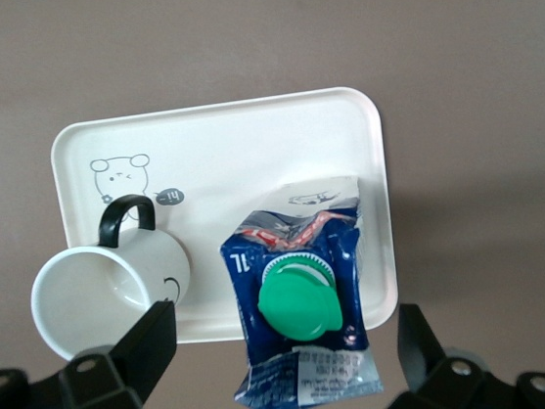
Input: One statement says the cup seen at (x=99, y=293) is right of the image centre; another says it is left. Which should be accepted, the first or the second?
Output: the second
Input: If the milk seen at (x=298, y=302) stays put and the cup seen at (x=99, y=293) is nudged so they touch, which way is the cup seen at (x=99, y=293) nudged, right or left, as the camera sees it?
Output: right
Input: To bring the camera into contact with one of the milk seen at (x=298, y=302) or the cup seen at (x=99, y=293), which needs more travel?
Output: the cup
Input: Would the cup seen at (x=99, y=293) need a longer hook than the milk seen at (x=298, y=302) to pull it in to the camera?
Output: yes
